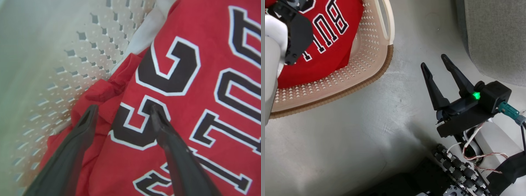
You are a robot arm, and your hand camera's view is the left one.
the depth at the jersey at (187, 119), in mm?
About 97 mm from the camera.
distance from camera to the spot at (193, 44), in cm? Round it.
Approximately 9 cm.
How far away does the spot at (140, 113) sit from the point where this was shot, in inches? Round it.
I'd say 4 in.
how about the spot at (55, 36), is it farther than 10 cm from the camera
No.
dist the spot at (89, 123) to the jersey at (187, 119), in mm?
It comes to 70 mm.
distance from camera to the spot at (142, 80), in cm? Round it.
It's 9 cm away.
